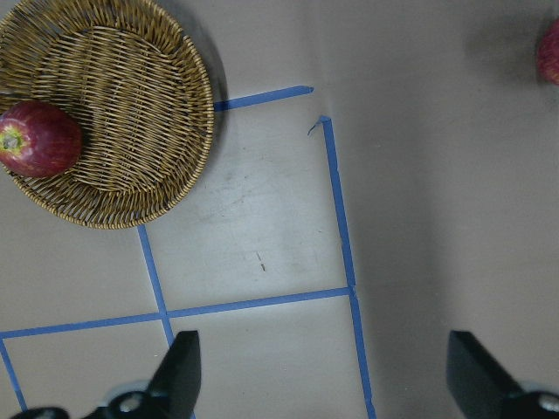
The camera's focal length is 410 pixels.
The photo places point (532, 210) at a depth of 44.2cm.
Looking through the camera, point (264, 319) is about 49.4cm away.
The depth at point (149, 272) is 49.3cm.
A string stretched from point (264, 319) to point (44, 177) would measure 28.8cm.
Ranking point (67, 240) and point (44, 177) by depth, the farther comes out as point (67, 240).
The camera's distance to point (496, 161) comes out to 43.0cm.
